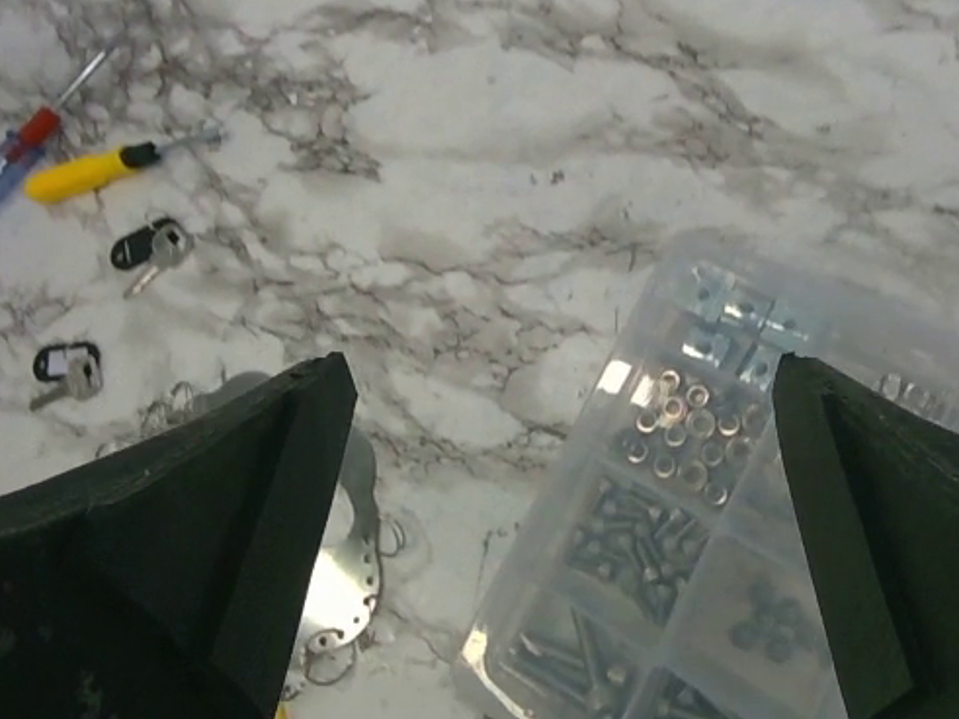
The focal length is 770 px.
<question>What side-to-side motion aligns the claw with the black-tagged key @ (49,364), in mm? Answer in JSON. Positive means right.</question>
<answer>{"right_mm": -315}</answer>
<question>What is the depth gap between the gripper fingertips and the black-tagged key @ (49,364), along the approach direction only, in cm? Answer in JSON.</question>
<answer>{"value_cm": 17.3}</answer>
